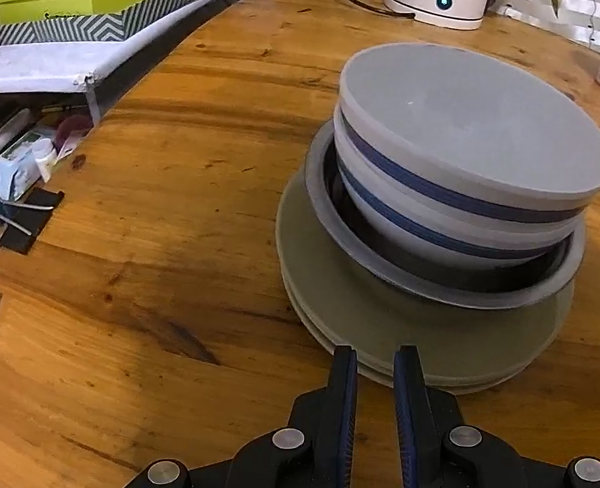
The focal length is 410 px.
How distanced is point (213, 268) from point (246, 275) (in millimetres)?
18

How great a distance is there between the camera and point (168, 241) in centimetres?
21.7

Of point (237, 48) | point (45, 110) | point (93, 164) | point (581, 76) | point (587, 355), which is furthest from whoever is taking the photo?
point (45, 110)

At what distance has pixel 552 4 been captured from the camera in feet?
1.69

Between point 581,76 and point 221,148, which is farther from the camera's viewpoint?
point 581,76

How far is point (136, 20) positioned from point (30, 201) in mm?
283

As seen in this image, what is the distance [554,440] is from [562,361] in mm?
45

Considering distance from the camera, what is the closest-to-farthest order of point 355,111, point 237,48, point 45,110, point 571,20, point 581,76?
1. point 355,111
2. point 237,48
3. point 581,76
4. point 571,20
5. point 45,110

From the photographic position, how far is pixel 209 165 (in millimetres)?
257

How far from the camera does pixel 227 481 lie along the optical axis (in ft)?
0.22

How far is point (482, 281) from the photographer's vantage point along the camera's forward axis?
13.5 centimetres

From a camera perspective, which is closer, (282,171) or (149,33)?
(282,171)

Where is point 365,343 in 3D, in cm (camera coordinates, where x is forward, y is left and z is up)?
(14.8, -2.4, -3.8)

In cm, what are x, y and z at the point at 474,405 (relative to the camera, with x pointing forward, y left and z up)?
(16.1, -7.7, -7.4)

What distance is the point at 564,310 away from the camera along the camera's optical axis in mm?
157

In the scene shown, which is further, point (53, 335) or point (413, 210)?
point (53, 335)

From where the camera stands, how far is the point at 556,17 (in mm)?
531

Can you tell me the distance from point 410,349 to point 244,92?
0.869ft

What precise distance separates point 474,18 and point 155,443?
0.57 m

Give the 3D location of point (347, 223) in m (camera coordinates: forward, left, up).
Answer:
(0.152, -0.018, 0.008)

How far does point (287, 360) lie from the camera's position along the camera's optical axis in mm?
176

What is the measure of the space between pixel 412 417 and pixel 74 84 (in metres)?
0.43

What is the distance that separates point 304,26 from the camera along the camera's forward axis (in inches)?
16.24
